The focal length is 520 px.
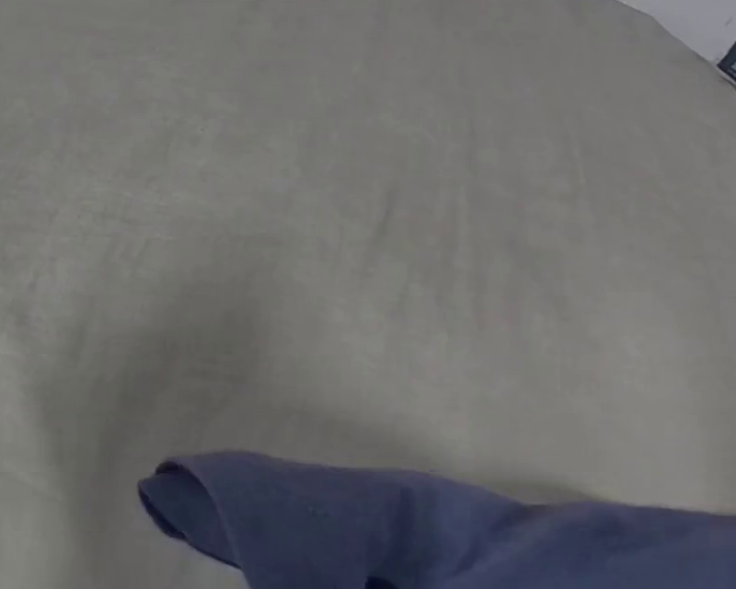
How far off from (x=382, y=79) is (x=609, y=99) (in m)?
0.309

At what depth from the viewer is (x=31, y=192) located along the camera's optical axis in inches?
9.19

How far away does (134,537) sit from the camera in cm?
17.3

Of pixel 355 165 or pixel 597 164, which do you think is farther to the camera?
pixel 597 164

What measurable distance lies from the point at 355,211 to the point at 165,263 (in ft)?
0.367

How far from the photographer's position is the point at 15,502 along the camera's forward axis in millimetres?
162

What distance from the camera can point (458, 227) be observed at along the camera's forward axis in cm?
31.9

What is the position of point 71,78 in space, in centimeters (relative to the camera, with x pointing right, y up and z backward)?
(-18.5, 14.4, -28.3)

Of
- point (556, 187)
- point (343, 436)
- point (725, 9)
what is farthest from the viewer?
point (725, 9)

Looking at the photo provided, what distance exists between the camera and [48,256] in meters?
0.220

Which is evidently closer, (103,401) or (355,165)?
(103,401)

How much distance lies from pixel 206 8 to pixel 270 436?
33.8 cm

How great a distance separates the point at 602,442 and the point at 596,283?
11.6 cm

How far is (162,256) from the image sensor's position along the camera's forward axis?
9.48 inches

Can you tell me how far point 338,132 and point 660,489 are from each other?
0.302 meters

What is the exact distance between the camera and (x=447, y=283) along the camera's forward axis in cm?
29.2

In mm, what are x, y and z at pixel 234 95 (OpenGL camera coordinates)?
(-84, 131, -317)

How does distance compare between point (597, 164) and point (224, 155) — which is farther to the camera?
point (597, 164)

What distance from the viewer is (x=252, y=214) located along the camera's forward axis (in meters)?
0.271

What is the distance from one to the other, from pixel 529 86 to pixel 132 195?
0.375 metres

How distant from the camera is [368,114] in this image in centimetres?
34.8

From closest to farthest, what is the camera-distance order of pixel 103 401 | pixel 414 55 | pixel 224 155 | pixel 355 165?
pixel 103 401 → pixel 224 155 → pixel 355 165 → pixel 414 55

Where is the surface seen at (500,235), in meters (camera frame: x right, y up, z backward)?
(0.085, 0.039, -0.330)
